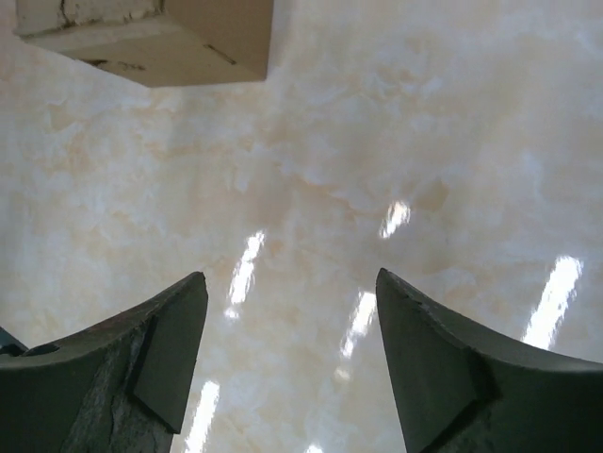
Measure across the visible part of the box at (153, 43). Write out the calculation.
Actual size ≈ 14.2 cm
Edge pixels: (32, 43), (268, 43)
Apparent size = 268 − 32 = 236 px
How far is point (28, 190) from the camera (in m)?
0.375
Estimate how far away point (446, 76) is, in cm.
21.5
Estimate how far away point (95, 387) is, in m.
0.066
